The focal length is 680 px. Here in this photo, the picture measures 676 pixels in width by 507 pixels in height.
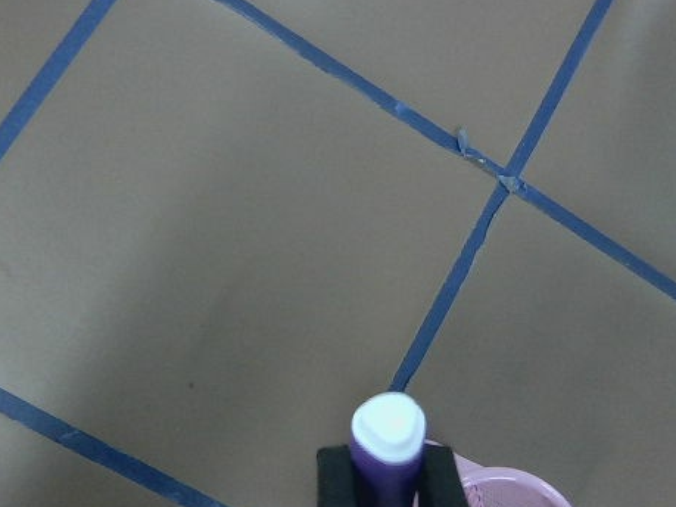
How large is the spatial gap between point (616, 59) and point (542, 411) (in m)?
0.228

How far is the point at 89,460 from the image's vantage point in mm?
338

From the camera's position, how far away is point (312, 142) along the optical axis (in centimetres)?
38.3

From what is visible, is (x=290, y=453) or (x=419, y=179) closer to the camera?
(x=290, y=453)

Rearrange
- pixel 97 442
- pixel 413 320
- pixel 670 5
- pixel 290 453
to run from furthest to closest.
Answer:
pixel 670 5 → pixel 413 320 → pixel 290 453 → pixel 97 442

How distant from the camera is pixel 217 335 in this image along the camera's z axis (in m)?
0.360

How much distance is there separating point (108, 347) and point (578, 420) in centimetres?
27.0

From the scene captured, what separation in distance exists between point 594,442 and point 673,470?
0.057 metres

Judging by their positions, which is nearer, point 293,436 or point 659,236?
point 293,436

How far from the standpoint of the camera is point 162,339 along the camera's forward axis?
353 millimetres

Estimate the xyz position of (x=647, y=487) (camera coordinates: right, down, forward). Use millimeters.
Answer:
(186, 140, 413)

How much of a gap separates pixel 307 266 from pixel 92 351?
0.391ft

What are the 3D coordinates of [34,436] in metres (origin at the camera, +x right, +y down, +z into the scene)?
(-0.148, 0.090, 0.333)

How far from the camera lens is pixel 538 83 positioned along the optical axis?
423 millimetres

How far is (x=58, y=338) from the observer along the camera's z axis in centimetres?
34.0

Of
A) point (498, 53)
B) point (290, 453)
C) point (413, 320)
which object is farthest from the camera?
point (498, 53)

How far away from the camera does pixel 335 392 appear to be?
14.65 inches

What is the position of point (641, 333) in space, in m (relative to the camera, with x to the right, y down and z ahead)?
(0.187, 0.049, 0.423)

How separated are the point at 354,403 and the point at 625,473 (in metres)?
0.174

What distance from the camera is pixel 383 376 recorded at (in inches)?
14.95

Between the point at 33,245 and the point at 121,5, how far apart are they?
0.448 ft

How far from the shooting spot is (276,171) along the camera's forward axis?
37.6 centimetres

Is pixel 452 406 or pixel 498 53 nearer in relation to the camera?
pixel 452 406
